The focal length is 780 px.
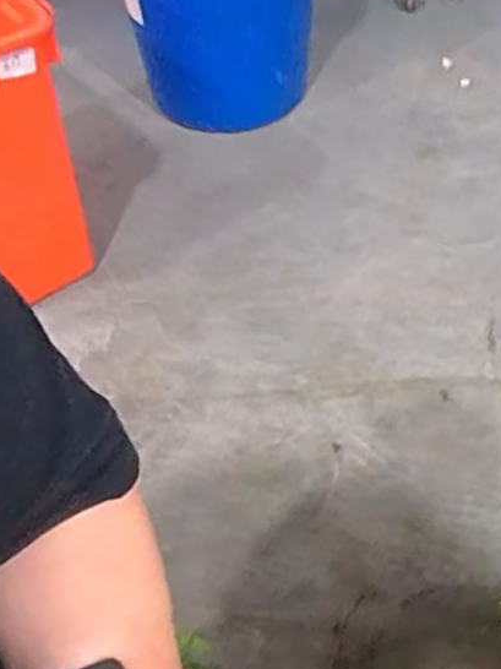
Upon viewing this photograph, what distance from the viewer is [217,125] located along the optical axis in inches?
74.67

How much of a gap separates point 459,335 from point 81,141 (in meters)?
1.011

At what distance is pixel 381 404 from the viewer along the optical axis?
53.38 inches

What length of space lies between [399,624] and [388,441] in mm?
305

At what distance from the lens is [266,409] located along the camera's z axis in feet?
4.493

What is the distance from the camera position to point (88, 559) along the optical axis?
339 mm

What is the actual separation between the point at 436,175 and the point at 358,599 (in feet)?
3.311

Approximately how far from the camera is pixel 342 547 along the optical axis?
1199 mm

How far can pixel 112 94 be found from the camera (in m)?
2.008

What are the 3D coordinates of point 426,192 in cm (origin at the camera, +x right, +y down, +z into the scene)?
(39.7, -31.8, 173.5)

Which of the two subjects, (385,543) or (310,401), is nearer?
(385,543)

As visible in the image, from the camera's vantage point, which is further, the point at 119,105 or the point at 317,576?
the point at 119,105

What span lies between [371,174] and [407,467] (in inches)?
31.13

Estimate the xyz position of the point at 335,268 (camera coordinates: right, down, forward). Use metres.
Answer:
(0.178, -0.138, 1.636)

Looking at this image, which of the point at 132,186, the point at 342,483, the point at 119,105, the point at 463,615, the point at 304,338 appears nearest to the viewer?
the point at 463,615

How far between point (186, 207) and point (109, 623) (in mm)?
1492

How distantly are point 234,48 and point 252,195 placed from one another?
32.1 cm

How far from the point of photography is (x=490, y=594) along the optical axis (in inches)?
44.23

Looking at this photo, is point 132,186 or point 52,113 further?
point 132,186

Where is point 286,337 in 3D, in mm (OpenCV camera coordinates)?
(68, 6, 1480)

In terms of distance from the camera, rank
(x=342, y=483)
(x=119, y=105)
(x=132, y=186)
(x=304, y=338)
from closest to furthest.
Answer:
(x=342, y=483) → (x=304, y=338) → (x=132, y=186) → (x=119, y=105)

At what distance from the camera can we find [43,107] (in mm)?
1257

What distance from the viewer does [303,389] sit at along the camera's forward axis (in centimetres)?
139.4
